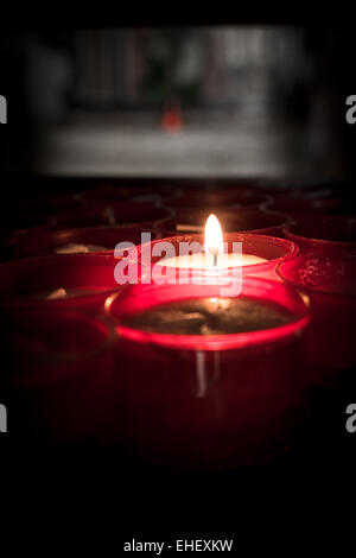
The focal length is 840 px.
The lit candle flame — how long is it?
Answer:
21mm
gripper aperture needed for the red glass candle holder at <208, 381>?
Answer:
57mm
How long is the candle holder rim at <218, 338> from one end to the other?
Answer:
56mm
Set the gripper width for the lit candle flame: how wide is it?
Answer:
7mm
